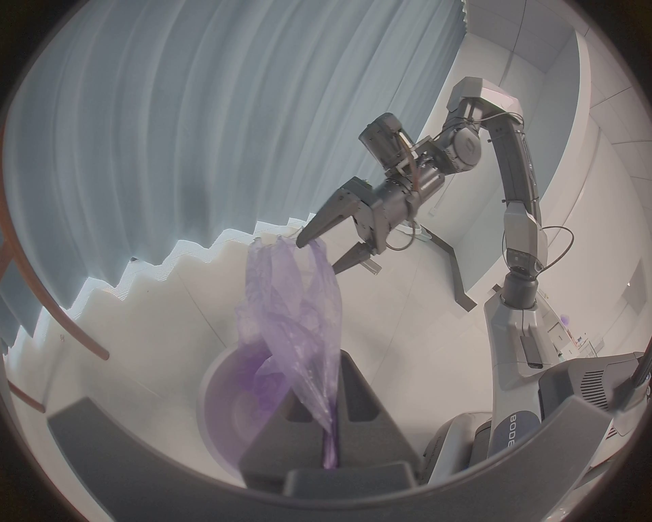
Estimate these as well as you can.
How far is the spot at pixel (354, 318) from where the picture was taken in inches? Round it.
27 inches or so.
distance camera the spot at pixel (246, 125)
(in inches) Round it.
19 inches from the camera.
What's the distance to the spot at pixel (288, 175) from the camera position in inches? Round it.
Somewhere near 31 inches.
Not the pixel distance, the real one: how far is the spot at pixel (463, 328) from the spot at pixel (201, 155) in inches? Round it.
Estimated: 59 inches.
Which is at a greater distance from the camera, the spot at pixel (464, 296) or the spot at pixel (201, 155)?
Farther: the spot at pixel (464, 296)
